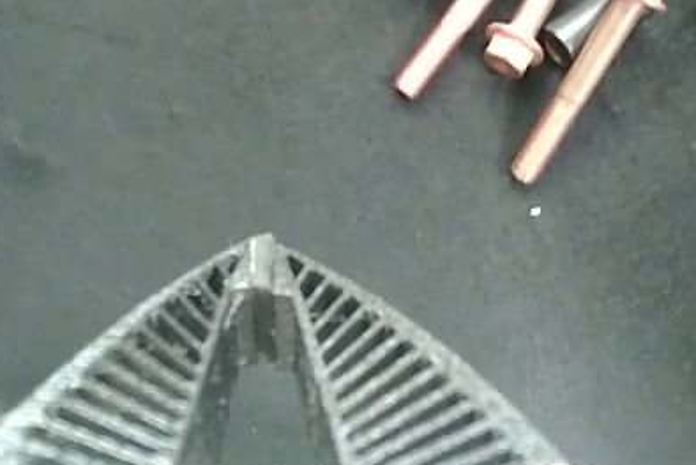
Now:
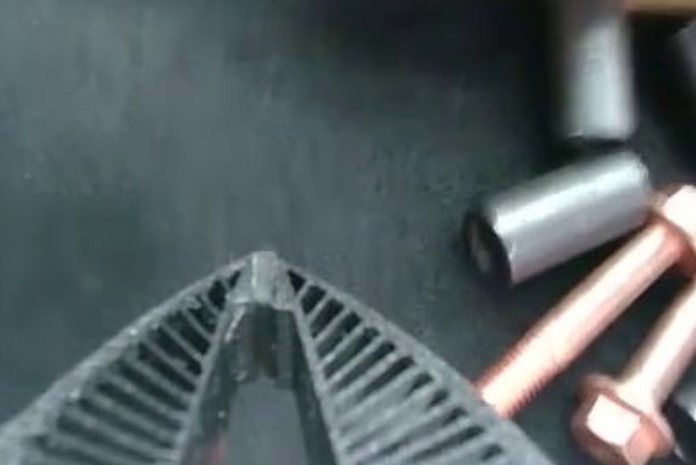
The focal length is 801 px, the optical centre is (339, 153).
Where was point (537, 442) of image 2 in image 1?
[468, 70]
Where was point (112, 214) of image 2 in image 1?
[191, 2]
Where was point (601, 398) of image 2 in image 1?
[496, 36]
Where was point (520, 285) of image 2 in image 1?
out of view
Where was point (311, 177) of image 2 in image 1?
out of view
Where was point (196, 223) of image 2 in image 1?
out of view
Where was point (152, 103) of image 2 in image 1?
out of view
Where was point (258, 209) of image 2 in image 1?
out of view
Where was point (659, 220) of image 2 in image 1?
out of view
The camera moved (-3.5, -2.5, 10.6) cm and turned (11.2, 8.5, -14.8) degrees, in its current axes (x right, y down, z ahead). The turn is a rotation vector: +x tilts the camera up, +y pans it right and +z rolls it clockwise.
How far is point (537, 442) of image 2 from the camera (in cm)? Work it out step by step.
In image 1: (468, 70)
Lens distortion: small
With the camera's turn undone = (468, 70) rotated by (-11.2, -8.5, 14.8) degrees = (346, 246)
Parallax in y = 246 - 442 = -196 px
Pixels from centre = 246 - 153 = 93 px
Depth = (focal length * move down - pixels from centre * move ahead) / parallax = (801 * (-2.5) - 93 * 10.6) / (-196) = (-2002.5 - 985.8) / (-196) = -2988.3 / (-196) = 15.2 cm
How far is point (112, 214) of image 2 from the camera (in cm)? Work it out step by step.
In image 1: (191, 2)
Lens distortion: small
With the camera's turn undone = (191, 2) rotated by (-11.2, -8.5, 14.8) degrees = (94, 108)
Parallax in y = 108 - 214 = -106 px
Pixels from centre = 108 - 153 = -45 px
Depth = (focal length * move down - pixels from centre * move ahead) / parallax = (801 * (-2.5) - (-45) * 10.6) / (-106) = (-2002.5 - (-477)) / (-106) = -1525.5 / (-106) = 14.4 cm
